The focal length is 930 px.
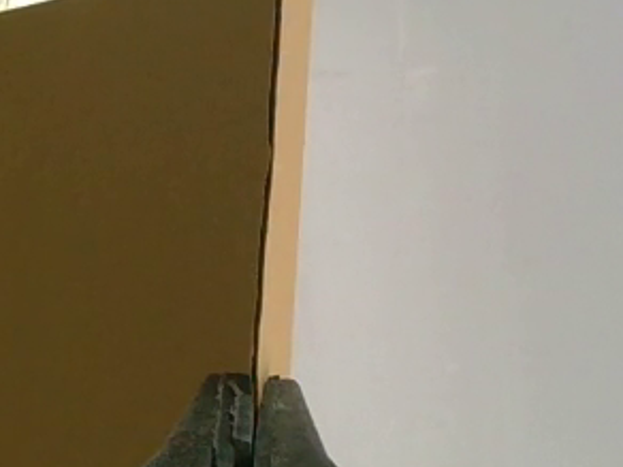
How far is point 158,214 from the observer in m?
0.208

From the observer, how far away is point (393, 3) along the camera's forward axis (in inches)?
20.57

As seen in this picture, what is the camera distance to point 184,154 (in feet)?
0.680

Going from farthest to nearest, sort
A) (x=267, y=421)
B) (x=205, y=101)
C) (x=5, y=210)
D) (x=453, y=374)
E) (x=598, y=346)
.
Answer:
(x=453, y=374) → (x=598, y=346) → (x=5, y=210) → (x=205, y=101) → (x=267, y=421)

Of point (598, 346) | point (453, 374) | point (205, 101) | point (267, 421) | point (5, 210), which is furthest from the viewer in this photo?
point (453, 374)

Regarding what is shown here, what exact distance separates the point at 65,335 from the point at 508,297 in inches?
13.46

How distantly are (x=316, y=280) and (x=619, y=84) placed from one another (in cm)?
20.3

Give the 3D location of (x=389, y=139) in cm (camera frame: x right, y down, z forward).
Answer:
(4.4, -5.3, 53.2)

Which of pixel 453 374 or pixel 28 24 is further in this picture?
pixel 453 374

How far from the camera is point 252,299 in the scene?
0.190 meters

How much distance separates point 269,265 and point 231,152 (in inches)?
1.06

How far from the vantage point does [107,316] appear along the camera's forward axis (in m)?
0.210

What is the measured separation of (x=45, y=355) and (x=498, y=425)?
35.9 centimetres

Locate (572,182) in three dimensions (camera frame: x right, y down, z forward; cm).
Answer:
(13.7, -2.7, 49.3)

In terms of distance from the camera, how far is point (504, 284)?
513mm

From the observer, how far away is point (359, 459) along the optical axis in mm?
561

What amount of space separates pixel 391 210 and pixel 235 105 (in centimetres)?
34.1

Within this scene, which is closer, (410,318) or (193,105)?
(193,105)

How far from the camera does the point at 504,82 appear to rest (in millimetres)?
502

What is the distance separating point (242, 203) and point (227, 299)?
2.0cm

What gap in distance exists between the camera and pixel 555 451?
511 millimetres

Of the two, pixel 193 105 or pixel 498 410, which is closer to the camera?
pixel 193 105

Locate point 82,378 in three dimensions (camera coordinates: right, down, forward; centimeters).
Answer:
(-5.3, 3.3, 21.0)
